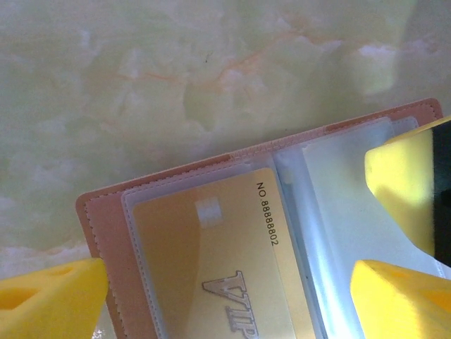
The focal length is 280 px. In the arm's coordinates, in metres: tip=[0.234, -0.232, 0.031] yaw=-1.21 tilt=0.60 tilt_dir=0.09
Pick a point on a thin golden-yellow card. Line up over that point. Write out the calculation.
Thin golden-yellow card: pixel (218, 254)
Where the gripper would land: (224, 250)
Error right in the picture ~ -0.002 m
Error up in the picture ~ -0.002 m
Picture right, in the arm's axes = (cos(yaw), sin(yaw)) = (cos(-1.21), sin(-1.21)) = (0.353, -0.936)
Picture up, in the arm's axes = (-sin(yaw), cos(yaw)) = (0.936, 0.353)
Move = error right * picture right + error up * picture up = -0.002 * (0.353, -0.936) + (-0.002) * (0.936, 0.353) = (-0.003, 0.001) m
New position = tip + move = (0.234, -0.232) + (-0.003, 0.001) = (0.231, -0.231) m
Distance to move = sqrt((-0.003)**2 + 0.001**2) = 0.003 m
Lined up to begin with (within 0.02 m)? 0.003 < 0.02, so yes
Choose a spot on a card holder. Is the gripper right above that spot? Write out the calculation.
Card holder: pixel (298, 157)
Where the gripper would land: (224, 250)
Error right in the picture ~ 0.030 m
Error up in the picture ~ 0.036 m
Picture right, in the arm's axes = (cos(yaw), sin(yaw)) = (cos(-1.21), sin(-1.21)) = (0.353, -0.936)
Picture up, in the arm's axes = (-sin(yaw), cos(yaw)) = (0.936, 0.353)
Move = error right * picture right + error up * picture up = 0.030 * (0.353, -0.936) + 0.036 * (0.936, 0.353) = (0.044, -0.015) m
New position = tip + move = (0.234, -0.232) + (0.044, -0.015) = (0.278, -0.247) m
Distance to move = sqrt(0.044**2 + (-0.015)**2) = 0.046 m
Lined up (within 0.02 m)? 0.046 >= 0.02, so no
